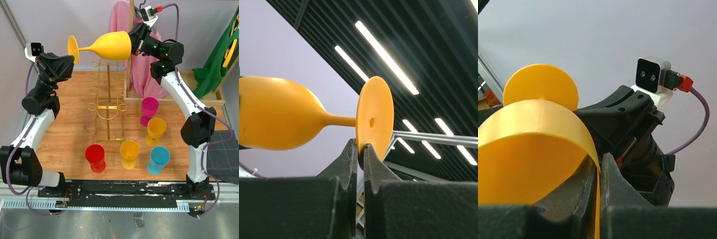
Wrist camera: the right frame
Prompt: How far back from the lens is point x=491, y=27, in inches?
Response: about 32.6 in

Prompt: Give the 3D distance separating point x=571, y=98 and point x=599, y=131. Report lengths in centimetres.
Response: about 5.2 cm

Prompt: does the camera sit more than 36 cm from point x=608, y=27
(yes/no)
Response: yes

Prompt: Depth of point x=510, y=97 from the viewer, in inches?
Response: about 10.0 in

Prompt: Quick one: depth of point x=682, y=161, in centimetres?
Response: about 75.2 cm

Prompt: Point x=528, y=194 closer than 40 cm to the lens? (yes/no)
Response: yes

